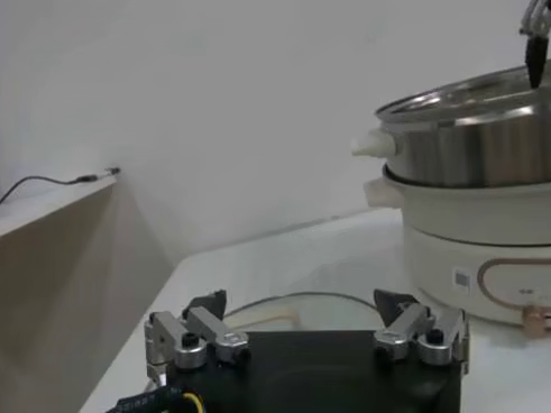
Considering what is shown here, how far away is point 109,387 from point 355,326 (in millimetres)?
296

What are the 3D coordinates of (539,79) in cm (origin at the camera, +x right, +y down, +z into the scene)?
(31.9, -15.4, 43.7)

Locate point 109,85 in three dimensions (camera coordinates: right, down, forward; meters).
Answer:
(-0.325, -0.235, 0.725)

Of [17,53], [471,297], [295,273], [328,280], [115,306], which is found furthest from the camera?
[115,306]

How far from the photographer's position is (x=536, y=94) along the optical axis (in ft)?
0.879

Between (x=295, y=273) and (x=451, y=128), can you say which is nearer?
(x=451, y=128)

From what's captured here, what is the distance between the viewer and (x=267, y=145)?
0.737 m

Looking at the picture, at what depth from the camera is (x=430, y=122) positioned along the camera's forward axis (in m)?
0.329

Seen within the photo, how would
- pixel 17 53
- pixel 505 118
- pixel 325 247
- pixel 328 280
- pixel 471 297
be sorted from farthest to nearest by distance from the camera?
pixel 17 53
pixel 325 247
pixel 328 280
pixel 471 297
pixel 505 118

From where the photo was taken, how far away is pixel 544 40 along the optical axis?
414 millimetres

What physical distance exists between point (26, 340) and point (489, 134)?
3.511ft

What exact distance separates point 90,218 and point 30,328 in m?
0.343

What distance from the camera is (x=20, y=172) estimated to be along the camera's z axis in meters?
0.787

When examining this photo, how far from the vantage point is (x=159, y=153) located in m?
0.756

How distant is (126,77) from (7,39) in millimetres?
237

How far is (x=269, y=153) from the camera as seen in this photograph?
2.433 ft

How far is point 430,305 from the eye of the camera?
0.414 meters

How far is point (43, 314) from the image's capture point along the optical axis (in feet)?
2.890

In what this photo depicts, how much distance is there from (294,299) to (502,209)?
28.7cm

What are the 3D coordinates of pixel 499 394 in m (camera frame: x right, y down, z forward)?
(0.178, 0.149, 0.285)

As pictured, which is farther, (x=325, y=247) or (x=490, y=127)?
(x=325, y=247)

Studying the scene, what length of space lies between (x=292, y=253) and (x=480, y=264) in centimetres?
36.7
